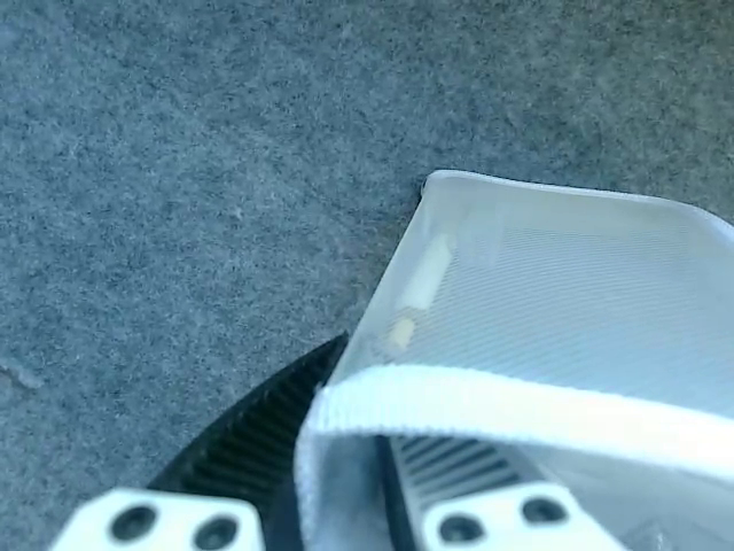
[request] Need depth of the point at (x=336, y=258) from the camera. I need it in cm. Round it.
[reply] About 26 cm.
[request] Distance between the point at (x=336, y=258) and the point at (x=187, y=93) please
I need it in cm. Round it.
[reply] About 11 cm.
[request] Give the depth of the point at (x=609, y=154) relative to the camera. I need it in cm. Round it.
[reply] About 27 cm.
